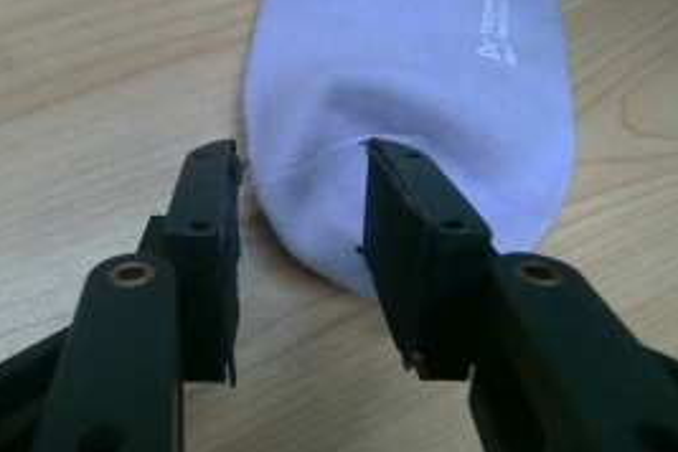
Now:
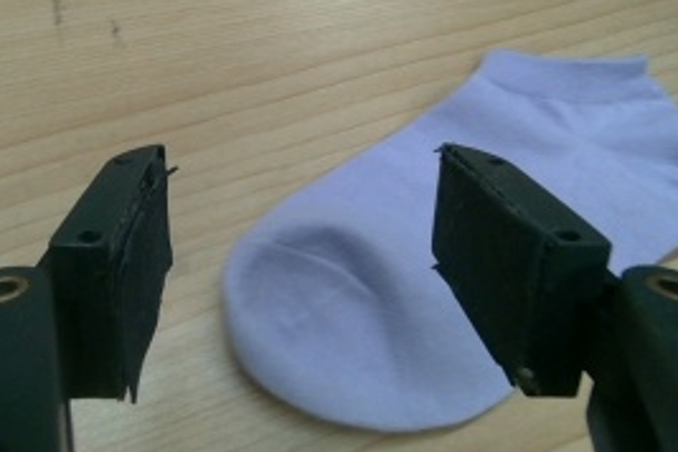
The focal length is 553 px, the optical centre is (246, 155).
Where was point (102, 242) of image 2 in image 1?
on the gripper
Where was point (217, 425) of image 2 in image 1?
[40, 236]
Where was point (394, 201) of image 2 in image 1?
out of view
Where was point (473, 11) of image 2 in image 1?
out of view
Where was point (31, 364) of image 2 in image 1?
on the gripper
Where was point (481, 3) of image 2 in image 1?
out of view
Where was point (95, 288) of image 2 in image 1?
on the gripper
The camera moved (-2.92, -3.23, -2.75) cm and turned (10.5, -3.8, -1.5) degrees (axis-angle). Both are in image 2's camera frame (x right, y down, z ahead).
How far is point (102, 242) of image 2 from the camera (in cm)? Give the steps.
Match in image 1: it moves with the camera, so can't triangulate
Estimated depth: about 7.0 cm
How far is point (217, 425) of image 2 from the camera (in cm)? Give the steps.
Match in image 1: (40, 236)
Lens distortion: small
Corrected for the turn = (40, 236) rotated by (-10.5, 3.8, 1.5) degrees = (70, 335)
Parallax in x = 70 - 217 = -147 px
Pixels from centre = 70 - 246 = -176 px
Depth = (focal length * move right - pixels from centre * move ahead) / parallax = (553 * (-2.92) - (-176) * (-2.75)) / (-147) = (-1614.76 - 484) / (-147) = -2098.76 / (-147) = 14.3 cm
